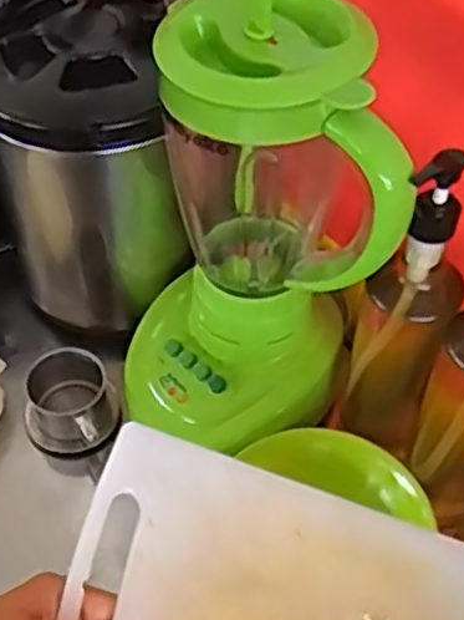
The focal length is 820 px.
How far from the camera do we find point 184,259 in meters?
0.77

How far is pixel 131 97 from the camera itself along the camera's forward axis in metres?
0.64

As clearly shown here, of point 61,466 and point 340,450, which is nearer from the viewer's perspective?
point 340,450

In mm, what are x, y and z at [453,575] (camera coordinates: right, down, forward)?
(149, 180, 565)

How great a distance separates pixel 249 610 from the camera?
0.49 m

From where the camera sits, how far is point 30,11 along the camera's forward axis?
27.75 inches

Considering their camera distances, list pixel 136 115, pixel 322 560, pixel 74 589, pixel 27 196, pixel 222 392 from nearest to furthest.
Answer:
pixel 74 589 → pixel 322 560 → pixel 136 115 → pixel 222 392 → pixel 27 196

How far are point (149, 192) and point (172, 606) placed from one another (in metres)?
0.41

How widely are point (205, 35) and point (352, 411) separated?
0.33 meters

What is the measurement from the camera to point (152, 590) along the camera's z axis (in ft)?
1.53

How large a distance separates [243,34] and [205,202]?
177 mm

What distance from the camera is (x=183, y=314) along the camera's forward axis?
29.54 inches

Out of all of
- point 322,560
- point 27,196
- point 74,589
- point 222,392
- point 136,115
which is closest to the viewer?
point 74,589

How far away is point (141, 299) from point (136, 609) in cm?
37.8

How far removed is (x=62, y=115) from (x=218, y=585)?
369mm

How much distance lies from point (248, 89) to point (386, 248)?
0.14 m

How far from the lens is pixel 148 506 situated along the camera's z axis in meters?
0.49

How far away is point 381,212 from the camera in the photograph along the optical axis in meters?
0.53

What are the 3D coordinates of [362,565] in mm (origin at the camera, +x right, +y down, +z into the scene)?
(84, 167, 537)

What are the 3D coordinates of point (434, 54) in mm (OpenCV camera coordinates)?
(137, -174, 587)

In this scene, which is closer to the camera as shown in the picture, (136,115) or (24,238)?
(136,115)

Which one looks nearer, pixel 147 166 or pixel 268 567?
pixel 268 567

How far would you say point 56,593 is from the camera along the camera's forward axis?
0.46m
